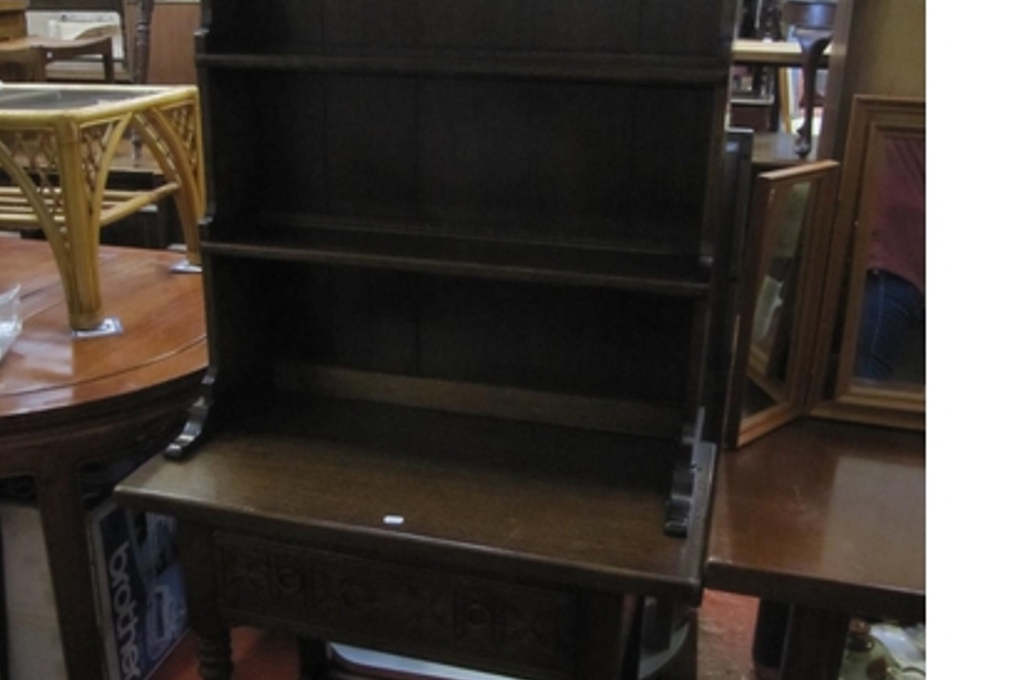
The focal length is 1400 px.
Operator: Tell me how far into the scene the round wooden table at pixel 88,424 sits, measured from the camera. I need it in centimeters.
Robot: ~222cm
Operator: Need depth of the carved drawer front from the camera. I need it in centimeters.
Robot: ~198cm
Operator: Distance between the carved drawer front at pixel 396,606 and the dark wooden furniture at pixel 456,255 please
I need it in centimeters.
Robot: ~51cm
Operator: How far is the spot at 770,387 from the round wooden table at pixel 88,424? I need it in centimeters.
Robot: ~107cm
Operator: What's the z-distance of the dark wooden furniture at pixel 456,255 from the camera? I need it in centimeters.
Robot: ~205cm
